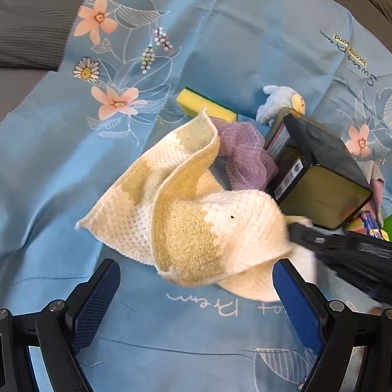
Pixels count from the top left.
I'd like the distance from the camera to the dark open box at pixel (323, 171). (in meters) Roughly 0.204 meters
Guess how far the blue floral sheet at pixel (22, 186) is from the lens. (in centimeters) Roughly 17.7 centimeters
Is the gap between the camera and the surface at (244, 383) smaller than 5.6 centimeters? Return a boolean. False
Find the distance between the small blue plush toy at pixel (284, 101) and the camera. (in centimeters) Roughly 29.5 centimeters
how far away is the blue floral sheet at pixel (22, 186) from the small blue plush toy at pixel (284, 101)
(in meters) Roughly 0.367 meters
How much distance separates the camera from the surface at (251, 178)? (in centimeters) Roughly 22.9 centimeters
